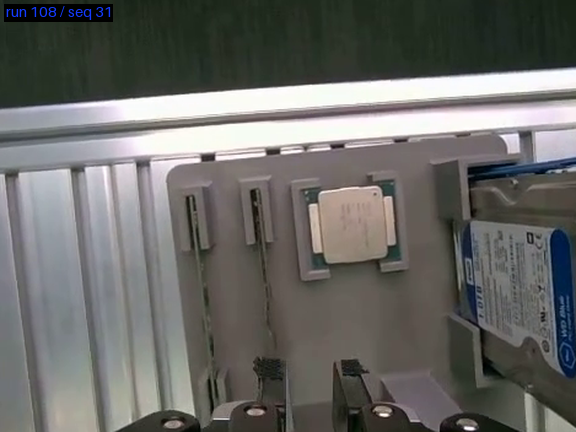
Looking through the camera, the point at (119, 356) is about 30.0 centimetres away.
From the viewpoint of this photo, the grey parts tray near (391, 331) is 29.5 centimetres away.
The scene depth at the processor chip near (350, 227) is 27.9 centimetres.
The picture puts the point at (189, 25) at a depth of 111.2 centimetres.
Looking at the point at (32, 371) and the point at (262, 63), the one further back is the point at (262, 63).
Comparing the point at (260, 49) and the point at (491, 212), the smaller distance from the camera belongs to the point at (491, 212).
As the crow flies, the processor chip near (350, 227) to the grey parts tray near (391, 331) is 7.2 centimetres.
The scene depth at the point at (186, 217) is 26.9 centimetres.
